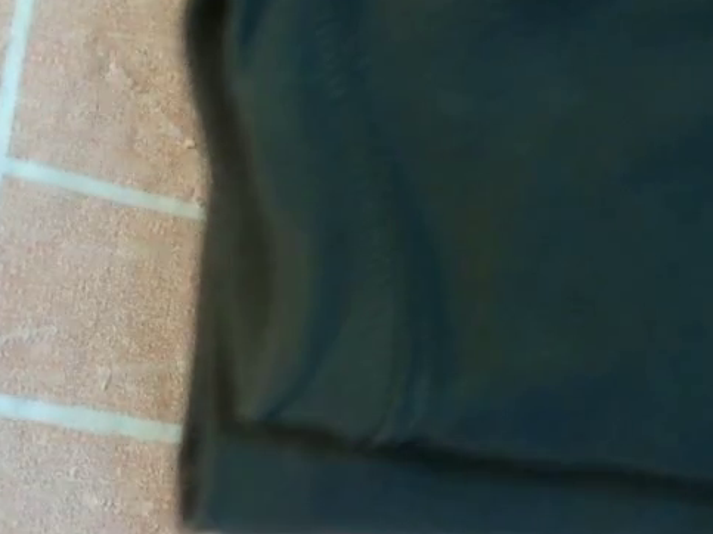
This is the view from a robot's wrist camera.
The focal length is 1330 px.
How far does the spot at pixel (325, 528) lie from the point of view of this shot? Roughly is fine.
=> 24 centimeters
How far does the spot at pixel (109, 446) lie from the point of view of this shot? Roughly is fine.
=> 23 centimeters
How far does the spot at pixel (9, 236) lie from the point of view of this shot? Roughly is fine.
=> 23 centimeters
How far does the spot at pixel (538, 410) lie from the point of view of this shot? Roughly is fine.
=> 26 centimeters
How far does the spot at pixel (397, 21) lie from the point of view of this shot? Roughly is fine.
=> 25 centimeters
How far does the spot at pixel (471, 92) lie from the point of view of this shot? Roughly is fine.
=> 26 centimeters
